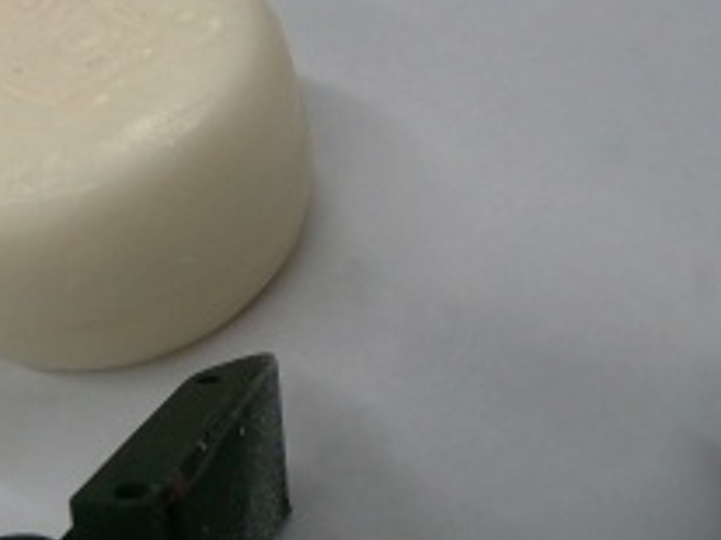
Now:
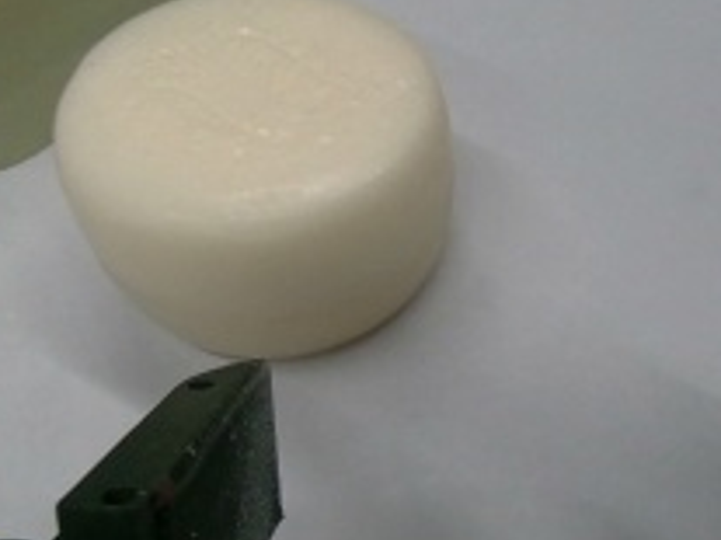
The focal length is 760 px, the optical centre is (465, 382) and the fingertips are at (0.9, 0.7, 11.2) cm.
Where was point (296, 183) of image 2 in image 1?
[74, 157]
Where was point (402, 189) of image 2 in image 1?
[214, 160]
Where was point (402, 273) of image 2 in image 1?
[250, 257]
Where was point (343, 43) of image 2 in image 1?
out of view
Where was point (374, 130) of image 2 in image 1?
[174, 85]
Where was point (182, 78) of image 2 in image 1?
out of view
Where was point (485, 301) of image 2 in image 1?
[363, 289]
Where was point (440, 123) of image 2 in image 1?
[273, 74]
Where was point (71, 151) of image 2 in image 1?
out of view
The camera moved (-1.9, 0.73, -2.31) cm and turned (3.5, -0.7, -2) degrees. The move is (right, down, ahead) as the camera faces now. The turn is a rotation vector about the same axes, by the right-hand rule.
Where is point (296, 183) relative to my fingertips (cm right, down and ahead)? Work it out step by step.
Match in image 1: (74, 157)
Lens distortion: small
Without the rotation = (74, 157) rotated by (-3.5, 0.7, 2) degrees = (99, 195)
Disparity in x = 99 − 296 = -197 px
Pixels from centre = 99 − 465 = -366 px
Depth = (focal length × move right − pixels from centre × move ahead) ÷ disparity = (760 × (-1.9) − (-366) × (-2.31)) ÷ (-197) = (-1444 − 845.46) ÷ (-197) = -2289.46 ÷ (-197) = 11.6 cm
Right of the camera = (x − centre x) × depth ÷ focal length = (296 − 465) × 11.6 ÷ 760 = -2.6 cm
Down from the camera = (y − centre y) × depth ÷ focal length = (183 − 382) × 11.6 ÷ 760 = -3.0 cm
Offset = (right, down, depth) − fingertips = (-2.6, -3.0, 11.6) − (0.9, 0.7, 11.2) = (-3.5, -3.7, 0.4) cm
Between the fingers? no
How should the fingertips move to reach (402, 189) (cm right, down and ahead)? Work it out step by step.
Match in image 1: (214, 160)
Lens distortion: small
Without the rotation = (214, 160) rotated by (-3.5, 0.7, 2) degrees = (235, 202)
Disparity in x = 235 − 402 = -167 px
Pixels from centre = 235 − 465 = -230 px
Depth = (focal length × move right − pixels from centre × move ahead) ÷ disparity = (760 × (-1.9) − (-230) × (-2.31)) ÷ (-167) = (-1444 − 531.3) ÷ (-167) = -1975.3 ÷ (-167) = 11.8 cm
Right of the camera = (x − centre x) × depth ÷ focal length = (402 − 465) × 11.8 ÷ 760 = -1.0 cm
Down from the camera = (y − centre y) × depth ÷ focal length = (189 − 382) × 11.8 ÷ 760 = -3.0 cm
Offset = (right, down, depth) − fingertips = (-1.0, -3.0, 11.8) − (0.9, 0.7, 11.2) = (-1.9, -3.7, 0.6) cm
Between the fingers? no
